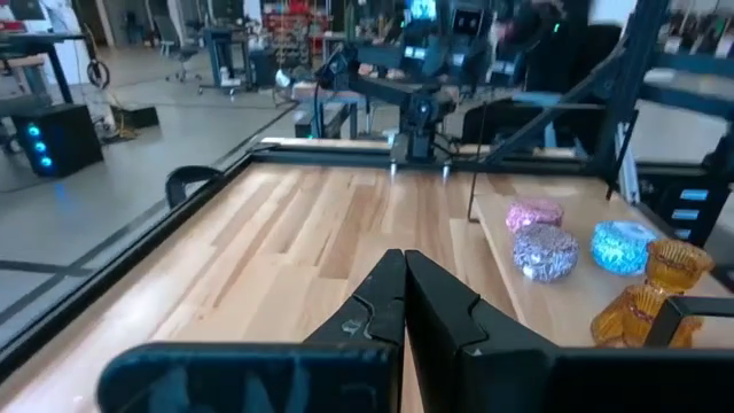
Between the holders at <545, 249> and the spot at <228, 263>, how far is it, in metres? approx 0.380 m
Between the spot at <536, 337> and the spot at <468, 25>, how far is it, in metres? approx 0.612 m
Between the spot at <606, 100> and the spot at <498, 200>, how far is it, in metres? approx 0.359 m
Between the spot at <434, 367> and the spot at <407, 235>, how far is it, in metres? approx 0.477 m
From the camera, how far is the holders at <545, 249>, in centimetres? The holders at <545, 249> sits about 36.7 cm away.
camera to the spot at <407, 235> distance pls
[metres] Around 0.549 m.
